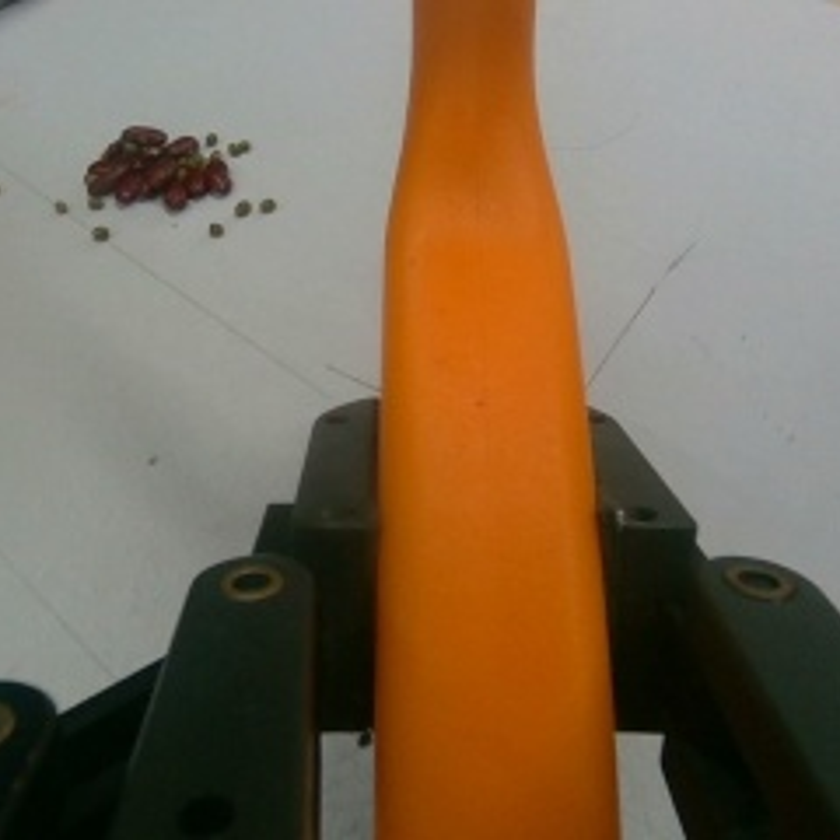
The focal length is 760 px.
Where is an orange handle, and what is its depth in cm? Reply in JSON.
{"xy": [491, 628], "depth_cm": 7.5}
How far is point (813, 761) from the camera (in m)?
0.051
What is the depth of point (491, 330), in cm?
9.0
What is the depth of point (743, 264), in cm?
24.7
